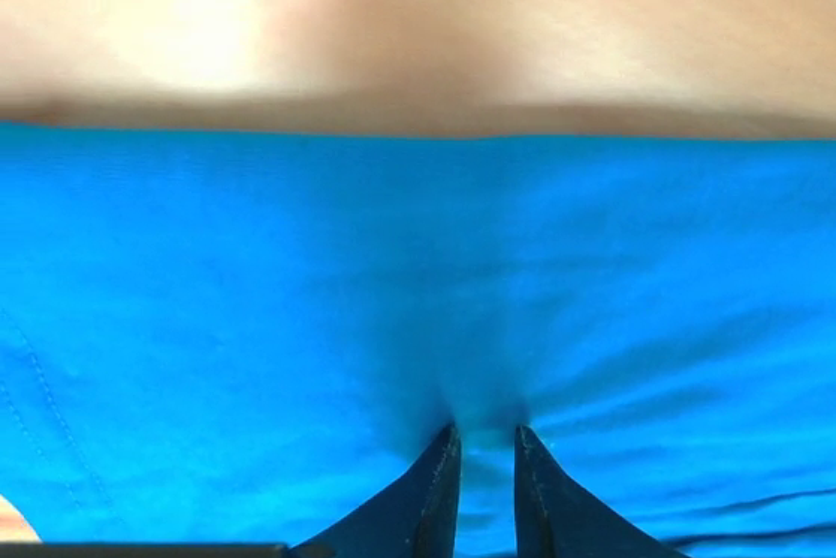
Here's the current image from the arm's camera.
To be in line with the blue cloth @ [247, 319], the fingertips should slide 2 inches to the left.
